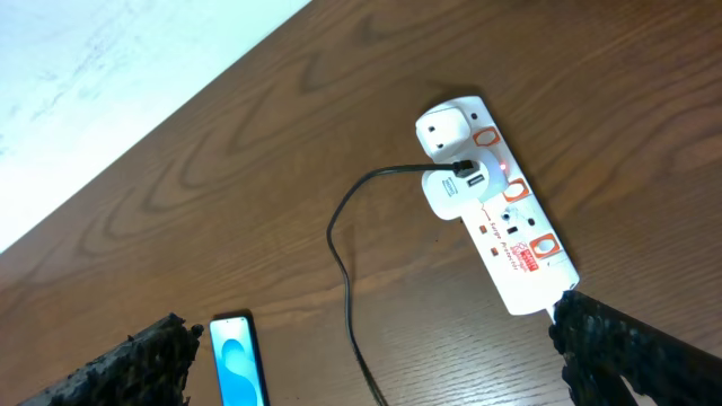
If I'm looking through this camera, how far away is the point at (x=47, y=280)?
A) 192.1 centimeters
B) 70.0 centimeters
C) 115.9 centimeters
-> B)
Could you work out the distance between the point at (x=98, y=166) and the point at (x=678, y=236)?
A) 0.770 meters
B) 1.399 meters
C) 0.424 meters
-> A)
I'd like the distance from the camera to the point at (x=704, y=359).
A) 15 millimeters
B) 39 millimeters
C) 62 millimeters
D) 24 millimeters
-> C)
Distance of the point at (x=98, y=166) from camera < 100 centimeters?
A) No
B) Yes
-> B)
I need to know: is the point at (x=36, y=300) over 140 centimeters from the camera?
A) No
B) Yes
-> A)
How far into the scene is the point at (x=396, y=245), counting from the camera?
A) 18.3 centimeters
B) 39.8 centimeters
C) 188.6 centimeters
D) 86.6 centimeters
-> B)
